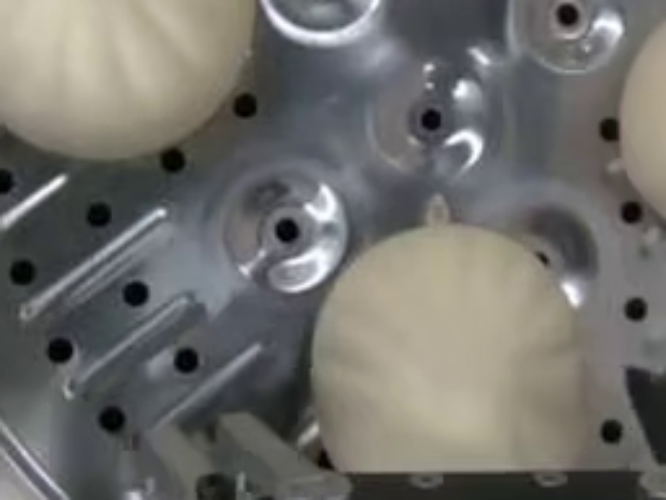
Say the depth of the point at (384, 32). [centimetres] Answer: 23.7 cm
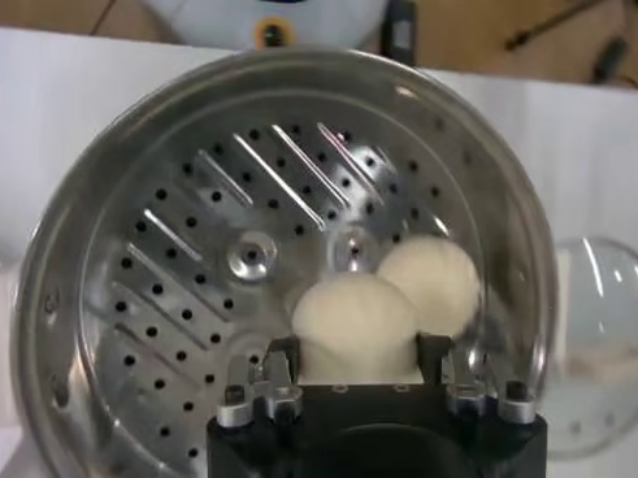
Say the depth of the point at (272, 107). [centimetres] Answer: 28.1 cm
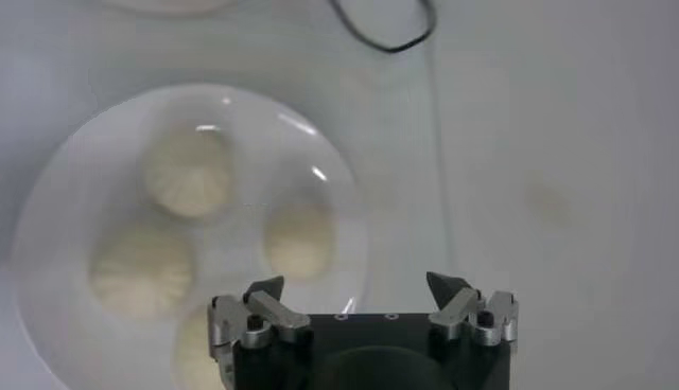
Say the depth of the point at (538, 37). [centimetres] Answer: 38.7 cm
